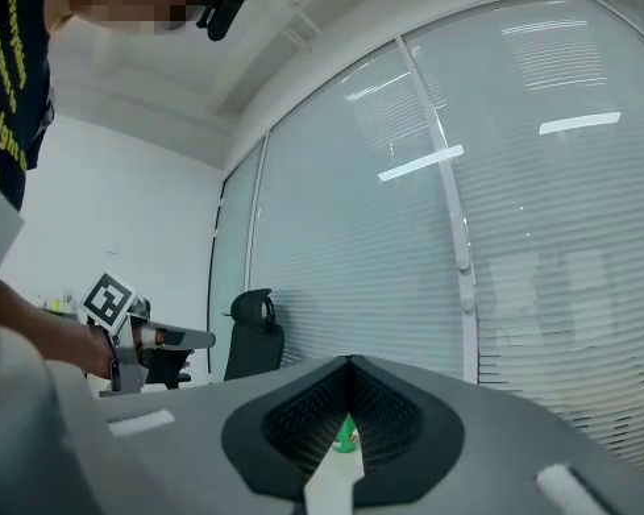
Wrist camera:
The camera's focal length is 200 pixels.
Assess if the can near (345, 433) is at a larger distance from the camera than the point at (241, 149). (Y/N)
N
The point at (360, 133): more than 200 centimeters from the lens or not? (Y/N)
N
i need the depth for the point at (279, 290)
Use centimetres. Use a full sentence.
The distance from the camera to the point at (279, 290) is 94 centimeters.
